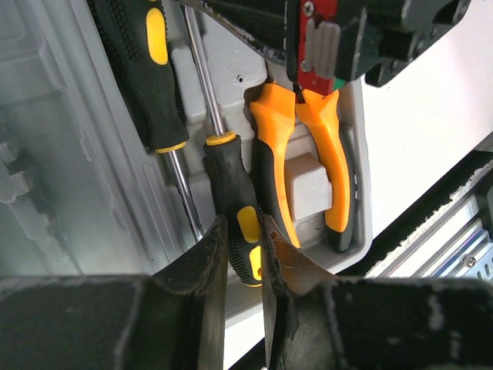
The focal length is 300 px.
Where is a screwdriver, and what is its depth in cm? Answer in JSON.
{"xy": [233, 192], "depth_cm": 13.9}
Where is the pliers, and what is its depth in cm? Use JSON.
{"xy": [276, 109], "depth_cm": 14.0}
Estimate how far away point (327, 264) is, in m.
0.189
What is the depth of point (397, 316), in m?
0.031
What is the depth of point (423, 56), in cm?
19.6
